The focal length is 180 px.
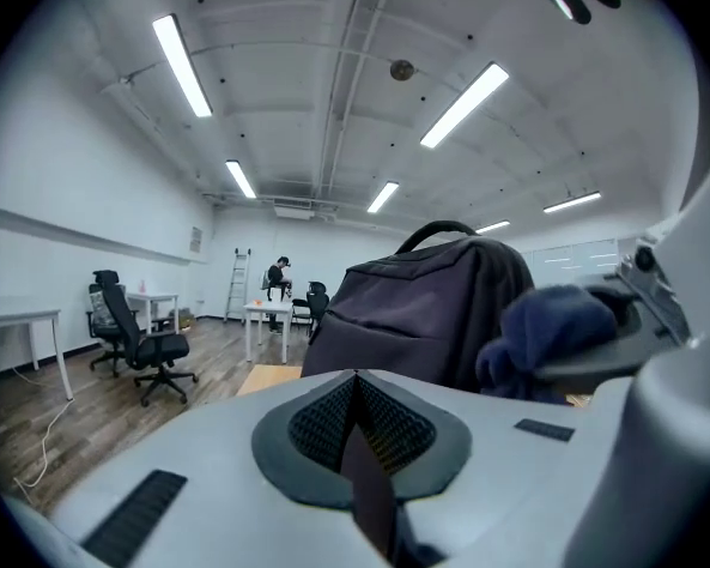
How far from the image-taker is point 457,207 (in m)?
4.797

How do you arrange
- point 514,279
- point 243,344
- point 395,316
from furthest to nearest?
point 243,344, point 395,316, point 514,279

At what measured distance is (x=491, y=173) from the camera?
300.3 centimetres

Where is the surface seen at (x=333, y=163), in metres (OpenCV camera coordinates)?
(-0.438, -2.462, 3.284)

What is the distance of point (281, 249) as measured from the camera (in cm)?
443.0

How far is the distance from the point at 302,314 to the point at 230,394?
266.9 centimetres

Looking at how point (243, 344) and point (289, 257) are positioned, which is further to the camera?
point (289, 257)

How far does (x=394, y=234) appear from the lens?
16.880ft

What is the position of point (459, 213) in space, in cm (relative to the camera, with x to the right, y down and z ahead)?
(335.5, -225.5, 515.8)

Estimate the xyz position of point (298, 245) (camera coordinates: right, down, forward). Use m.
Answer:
(-1.458, -1.011, 4.525)

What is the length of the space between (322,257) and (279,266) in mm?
1238

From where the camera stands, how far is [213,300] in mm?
3937

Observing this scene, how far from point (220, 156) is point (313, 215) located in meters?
2.402

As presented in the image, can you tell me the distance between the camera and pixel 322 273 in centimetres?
459.8

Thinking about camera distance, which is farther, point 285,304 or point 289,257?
point 289,257

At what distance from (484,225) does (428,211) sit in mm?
1986

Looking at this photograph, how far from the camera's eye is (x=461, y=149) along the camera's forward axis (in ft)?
8.457

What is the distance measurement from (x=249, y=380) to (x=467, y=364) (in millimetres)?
674

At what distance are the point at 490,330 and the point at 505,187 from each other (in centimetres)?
532.8

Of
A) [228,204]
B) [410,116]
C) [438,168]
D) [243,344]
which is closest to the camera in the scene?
[410,116]

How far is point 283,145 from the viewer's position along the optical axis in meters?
2.622

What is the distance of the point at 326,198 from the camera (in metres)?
4.352

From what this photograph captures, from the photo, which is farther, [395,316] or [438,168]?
[438,168]
